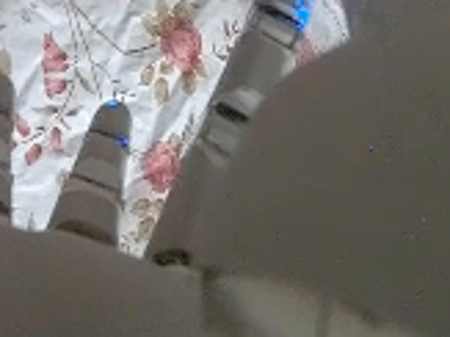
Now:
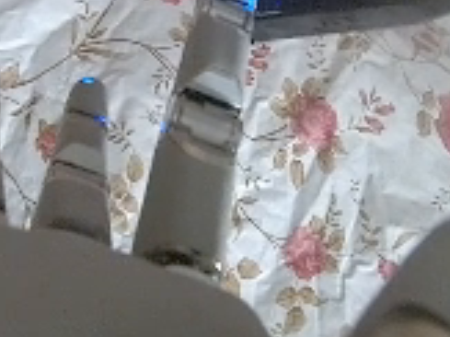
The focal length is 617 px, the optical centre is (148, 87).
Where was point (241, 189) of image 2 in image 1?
[107, 99]
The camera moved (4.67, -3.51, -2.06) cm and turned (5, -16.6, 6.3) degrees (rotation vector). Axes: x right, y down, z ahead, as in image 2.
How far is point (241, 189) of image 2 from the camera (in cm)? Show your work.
In image 1: (107, 99)
Lens distortion: small, but non-square pixels can throw off triangulation
Depth by eye ≈ 61.9 cm
